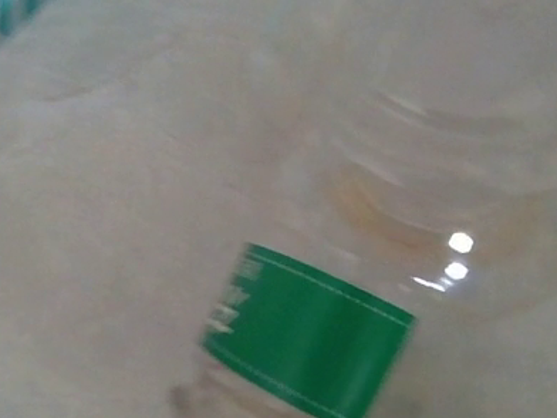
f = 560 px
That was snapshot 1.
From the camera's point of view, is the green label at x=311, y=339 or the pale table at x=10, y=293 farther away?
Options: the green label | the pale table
the pale table
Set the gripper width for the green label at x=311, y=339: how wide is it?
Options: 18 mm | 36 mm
18 mm
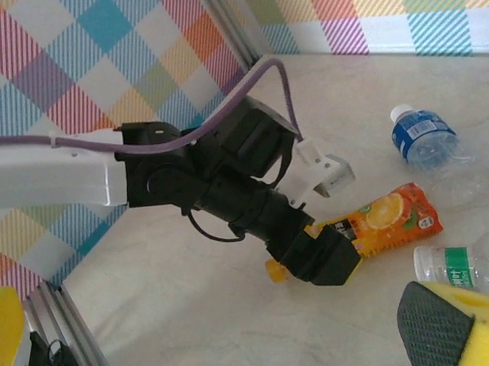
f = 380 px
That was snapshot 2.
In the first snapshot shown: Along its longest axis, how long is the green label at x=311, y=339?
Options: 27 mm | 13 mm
27 mm
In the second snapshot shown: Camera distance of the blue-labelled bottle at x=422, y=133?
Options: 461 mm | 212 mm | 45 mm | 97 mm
461 mm
